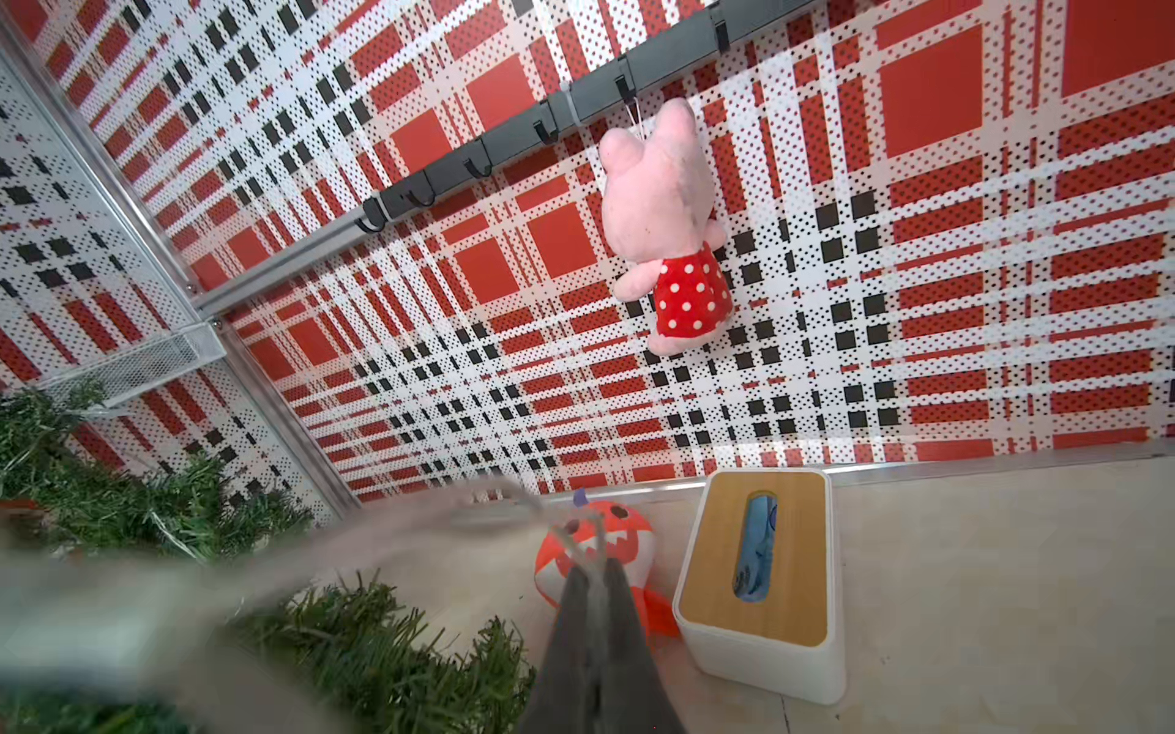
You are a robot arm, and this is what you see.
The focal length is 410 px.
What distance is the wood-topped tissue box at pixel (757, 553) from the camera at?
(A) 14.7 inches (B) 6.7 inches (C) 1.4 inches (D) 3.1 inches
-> A
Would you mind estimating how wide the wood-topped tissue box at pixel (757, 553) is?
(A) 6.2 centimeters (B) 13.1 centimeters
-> B
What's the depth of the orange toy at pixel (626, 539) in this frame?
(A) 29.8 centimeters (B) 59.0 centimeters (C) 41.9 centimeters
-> C
